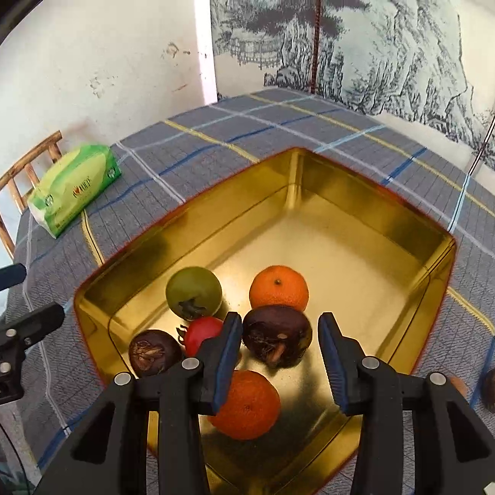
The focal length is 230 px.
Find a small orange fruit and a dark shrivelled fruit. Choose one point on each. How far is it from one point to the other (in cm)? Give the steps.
Small orange fruit: at (277, 284), depth ≈ 14.2 cm
Dark shrivelled fruit: at (277, 334), depth ≈ 11.7 cm
Difference in the image plane ≈ 2.3 cm
Depth difference = 14.2 - 11.7 = 2.5 cm
Total distance = √(difference in the image plane² + depth difference²) = √(2.3² + 2.5²) = 3.4 cm
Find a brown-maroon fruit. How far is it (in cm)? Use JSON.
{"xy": [154, 351], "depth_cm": 11.8}
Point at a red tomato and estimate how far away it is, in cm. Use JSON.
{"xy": [207, 327], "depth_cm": 12.6}
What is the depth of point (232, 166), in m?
0.271
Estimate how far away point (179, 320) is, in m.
0.156
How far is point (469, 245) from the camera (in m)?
0.213
